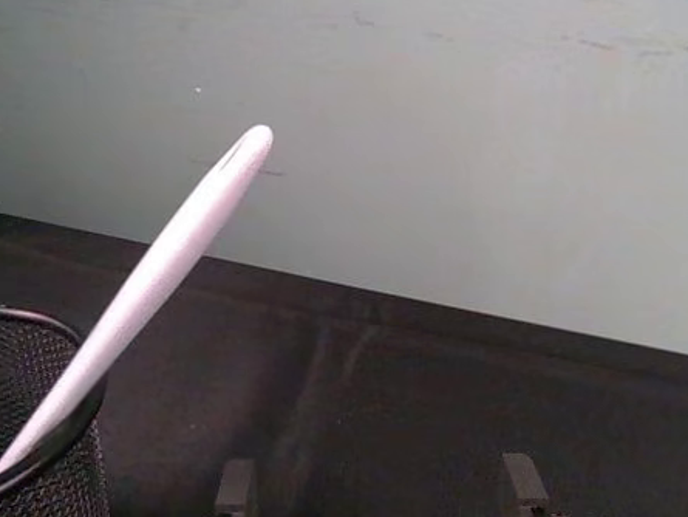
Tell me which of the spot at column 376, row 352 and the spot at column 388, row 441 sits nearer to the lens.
the spot at column 388, row 441

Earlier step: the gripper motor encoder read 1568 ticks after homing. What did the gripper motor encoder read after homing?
1568 ticks

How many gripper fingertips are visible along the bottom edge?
Two fingertips

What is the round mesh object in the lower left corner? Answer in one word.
Container

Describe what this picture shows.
A long, smooth, whitish-pink object leans out of a black mesh container on a dark surface, with a pale grey wall behind and two gripper fingertips at the bottom edge.

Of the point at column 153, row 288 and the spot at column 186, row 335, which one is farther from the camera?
the spot at column 186, row 335

